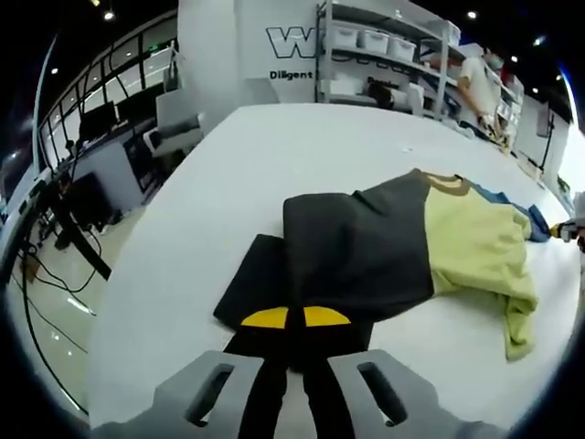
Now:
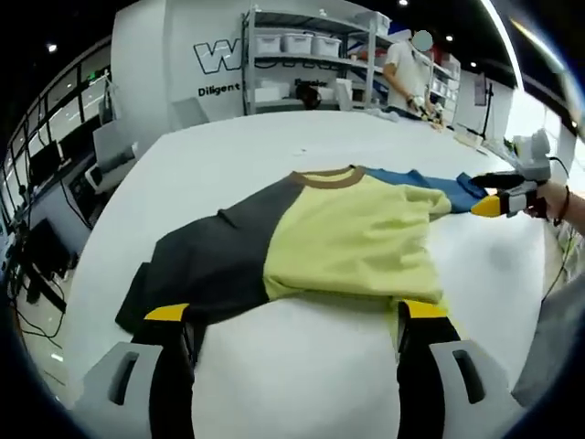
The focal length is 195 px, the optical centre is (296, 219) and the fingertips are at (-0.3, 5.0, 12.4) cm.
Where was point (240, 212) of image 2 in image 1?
[381, 199]
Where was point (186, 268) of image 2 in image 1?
[342, 249]
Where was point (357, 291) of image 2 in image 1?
[503, 291]
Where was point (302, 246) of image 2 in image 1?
[454, 244]
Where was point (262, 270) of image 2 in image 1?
[428, 262]
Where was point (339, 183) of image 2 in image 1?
[454, 190]
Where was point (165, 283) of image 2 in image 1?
[320, 264]
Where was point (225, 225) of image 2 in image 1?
[369, 210]
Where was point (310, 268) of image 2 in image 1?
[468, 266]
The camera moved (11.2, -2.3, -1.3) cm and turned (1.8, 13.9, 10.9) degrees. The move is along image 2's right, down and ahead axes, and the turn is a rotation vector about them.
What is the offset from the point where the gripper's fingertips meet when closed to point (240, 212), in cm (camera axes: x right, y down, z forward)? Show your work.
Match in image 1: (381, 199)
Lens distortion: too large to triangulate
Depth by eye ≈ 24.4 cm
Right of the camera ≈ -7.2 cm
Down from the camera ≈ -0.9 cm
From the fingertips = (right, down, depth) − fingertips = (-7.2, -0.9, 24.4) − (-0.3, 5.0, 12.4) = (-6.9, -5.9, 12.0) cm
Would closing now pinch that exact spot? no
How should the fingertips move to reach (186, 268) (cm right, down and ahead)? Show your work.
Match in image 1: (342, 249)
Lens distortion: too large to triangulate
Depth by eye ≈ 16.4 cm
Right of the camera ≈ -10.8 cm
Down from the camera ≈ 4.8 cm
From the fingertips = (right, down, depth) − fingertips = (-10.8, 4.8, 16.4) − (-0.3, 5.0, 12.4) = (-10.5, -0.2, 4.0) cm
Would closing now pinch that exact spot? no
